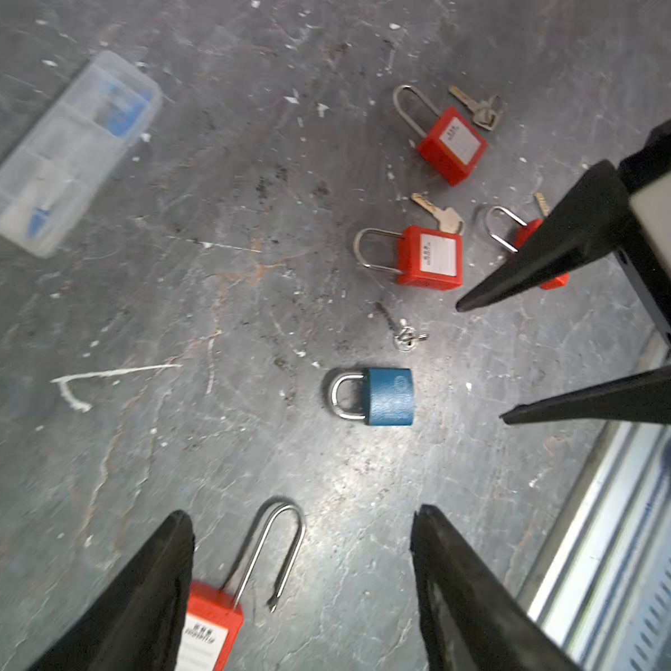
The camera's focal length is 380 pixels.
(1) Estimate the sideways and vertical offset of the red padlock near (213,622) from the gripper's line of sight.
Solution: 4.8 cm to the left / 14.3 cm down
(2) Sideways, where's the small silver key near (403,336) compared to the fingertips?
Solution: 7.9 cm to the right
(3) find the forward offset of the small silver key near (403,336) from the fingertips along the tool axis
Solution: 18.7 cm
(4) What left-right shift would put the TCP in line with the blue padlock near (390,395)?
Solution: 6.2 cm to the right
(5) What distance along the pointing axis separates the jaws from the blue padlock near (390,395)?
Solution: 14.7 cm
